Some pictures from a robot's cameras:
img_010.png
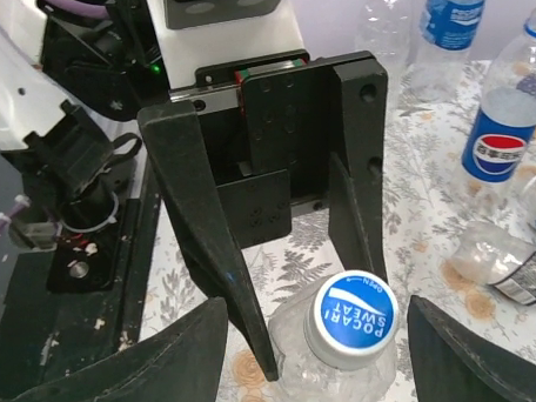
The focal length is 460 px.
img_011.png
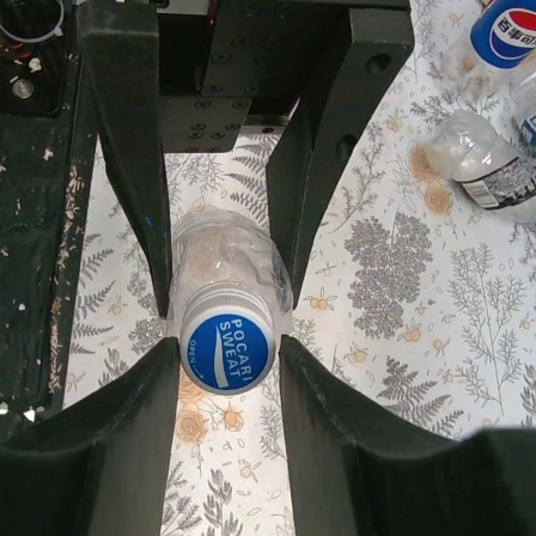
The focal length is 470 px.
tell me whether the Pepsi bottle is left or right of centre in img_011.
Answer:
right
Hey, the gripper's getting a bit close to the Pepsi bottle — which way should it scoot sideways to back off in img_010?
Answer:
left
